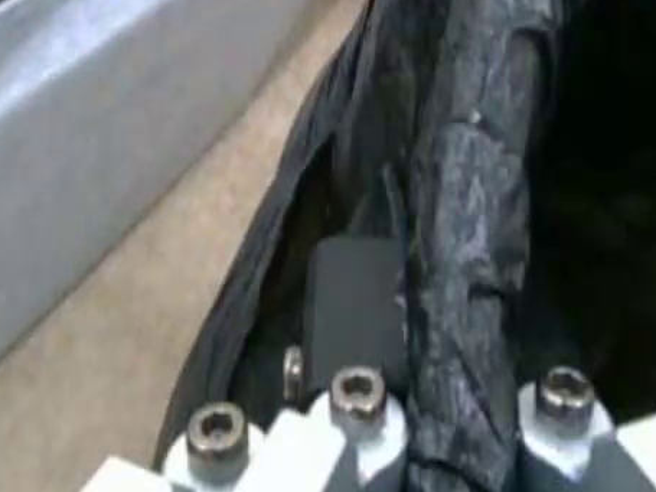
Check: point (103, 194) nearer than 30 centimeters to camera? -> Nope.
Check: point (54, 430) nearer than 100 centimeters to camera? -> Yep.
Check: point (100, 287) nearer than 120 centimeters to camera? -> Yep.
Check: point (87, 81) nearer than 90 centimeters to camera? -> Yep.
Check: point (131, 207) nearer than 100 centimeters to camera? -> Yep.
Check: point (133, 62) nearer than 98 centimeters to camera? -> Yep.
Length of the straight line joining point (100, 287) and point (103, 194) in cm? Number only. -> 6.6
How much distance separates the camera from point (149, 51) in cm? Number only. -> 44.9
